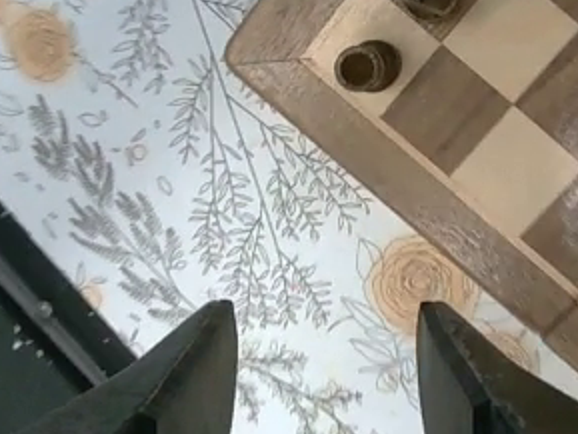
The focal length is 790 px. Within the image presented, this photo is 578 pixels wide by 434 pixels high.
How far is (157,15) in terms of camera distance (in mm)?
297

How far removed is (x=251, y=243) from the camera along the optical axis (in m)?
0.306

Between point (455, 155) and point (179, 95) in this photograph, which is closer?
point (455, 155)

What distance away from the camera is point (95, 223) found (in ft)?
1.061

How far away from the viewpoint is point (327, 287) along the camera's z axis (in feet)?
0.990

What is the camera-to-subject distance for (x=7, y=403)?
0.352 metres

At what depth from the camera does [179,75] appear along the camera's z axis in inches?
11.79

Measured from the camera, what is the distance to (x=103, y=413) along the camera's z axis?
9.3 cm

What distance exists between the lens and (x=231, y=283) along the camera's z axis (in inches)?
12.31

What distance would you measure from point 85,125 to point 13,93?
0.034 meters

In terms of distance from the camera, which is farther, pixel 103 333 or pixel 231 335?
pixel 103 333

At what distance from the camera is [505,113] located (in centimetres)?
24.5

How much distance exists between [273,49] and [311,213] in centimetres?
6.6

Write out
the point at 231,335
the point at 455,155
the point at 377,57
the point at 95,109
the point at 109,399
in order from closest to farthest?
the point at 109,399, the point at 231,335, the point at 377,57, the point at 455,155, the point at 95,109

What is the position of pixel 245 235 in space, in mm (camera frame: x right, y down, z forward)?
(-17, 7, 307)

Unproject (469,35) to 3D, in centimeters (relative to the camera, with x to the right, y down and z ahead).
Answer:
(5.7, -5.7, 24.3)

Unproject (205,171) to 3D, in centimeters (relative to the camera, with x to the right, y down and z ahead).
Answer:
(-3.2, -1.8, 30.5)

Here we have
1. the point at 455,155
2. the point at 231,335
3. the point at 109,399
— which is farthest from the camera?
the point at 455,155

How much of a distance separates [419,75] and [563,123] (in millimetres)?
48

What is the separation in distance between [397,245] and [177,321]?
97 mm

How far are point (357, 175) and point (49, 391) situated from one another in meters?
0.176

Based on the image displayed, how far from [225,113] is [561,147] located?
0.124 meters

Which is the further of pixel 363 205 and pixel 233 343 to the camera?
pixel 363 205
